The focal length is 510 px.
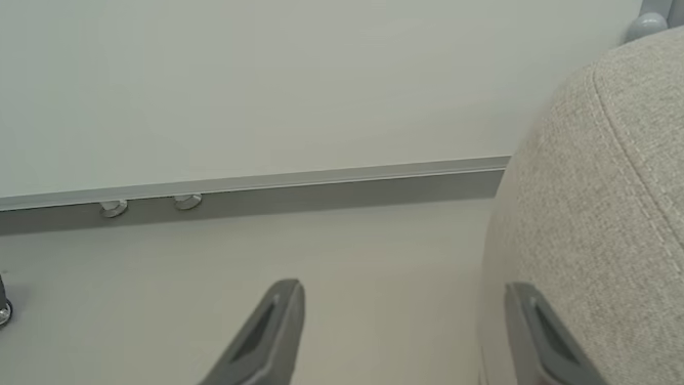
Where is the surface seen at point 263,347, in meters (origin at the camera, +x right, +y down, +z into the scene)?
(-0.014, 0.027, 0.086)

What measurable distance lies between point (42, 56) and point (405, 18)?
373mm

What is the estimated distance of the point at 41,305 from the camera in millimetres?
633

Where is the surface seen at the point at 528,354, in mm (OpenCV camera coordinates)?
(33, 29, 84)

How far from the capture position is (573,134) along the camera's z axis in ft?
0.760

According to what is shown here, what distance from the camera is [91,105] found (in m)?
0.590

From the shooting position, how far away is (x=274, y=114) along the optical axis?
586 mm

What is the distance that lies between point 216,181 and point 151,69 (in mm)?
154

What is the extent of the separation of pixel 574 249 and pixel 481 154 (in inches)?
16.71

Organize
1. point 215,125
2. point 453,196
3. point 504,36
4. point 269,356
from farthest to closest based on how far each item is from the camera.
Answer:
point 453,196
point 215,125
point 504,36
point 269,356

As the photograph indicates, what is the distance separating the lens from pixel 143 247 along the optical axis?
687mm

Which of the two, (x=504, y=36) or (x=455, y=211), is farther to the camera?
(x=455, y=211)

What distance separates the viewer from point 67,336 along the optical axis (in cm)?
58.8

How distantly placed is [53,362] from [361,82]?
461mm

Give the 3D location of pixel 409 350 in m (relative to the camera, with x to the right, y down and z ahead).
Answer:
(0.070, 0.164, 0.503)

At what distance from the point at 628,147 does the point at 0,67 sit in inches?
23.87

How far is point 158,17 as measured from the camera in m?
0.524

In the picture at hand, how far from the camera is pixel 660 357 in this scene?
0.463ft

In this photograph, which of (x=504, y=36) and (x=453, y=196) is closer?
(x=504, y=36)

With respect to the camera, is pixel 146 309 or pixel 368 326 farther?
pixel 146 309

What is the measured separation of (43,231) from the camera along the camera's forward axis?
29.29 inches

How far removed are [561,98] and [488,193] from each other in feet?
1.369

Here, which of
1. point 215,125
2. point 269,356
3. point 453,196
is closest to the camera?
point 269,356
